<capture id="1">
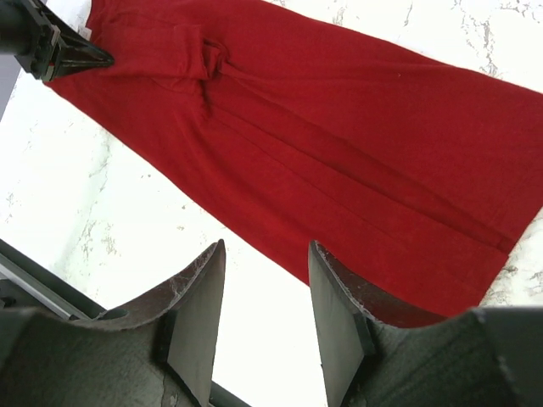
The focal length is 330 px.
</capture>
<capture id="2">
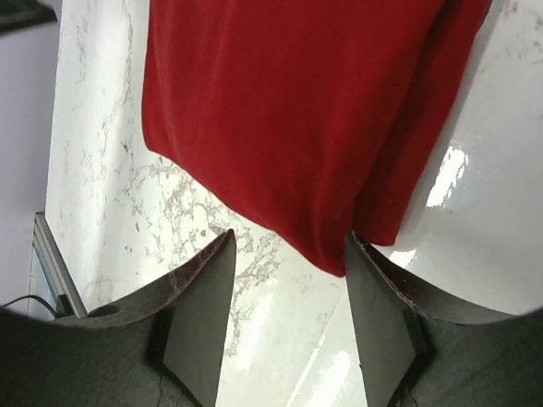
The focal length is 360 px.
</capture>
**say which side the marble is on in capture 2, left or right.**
Right

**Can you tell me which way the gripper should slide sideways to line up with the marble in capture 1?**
Left

